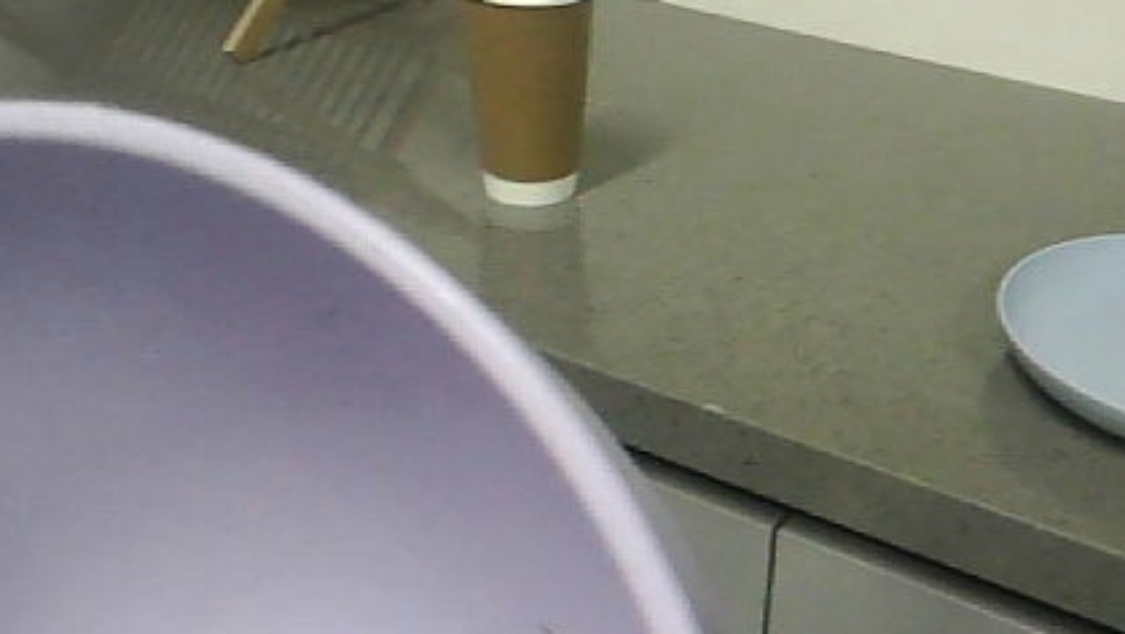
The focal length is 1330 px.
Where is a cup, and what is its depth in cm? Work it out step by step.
Position in the image: (527, 6)
Edge pixels: (471, 83), (586, 83)
Size in the image = 586 - 471 = 115 px
True size ≈ 6.9 cm
Distance from the camera = focal length · true size / size in the image = 1330 · 6.9 / 115 = 79.8 cm
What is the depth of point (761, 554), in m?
0.68
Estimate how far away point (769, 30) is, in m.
1.20
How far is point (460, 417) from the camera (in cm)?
13.2
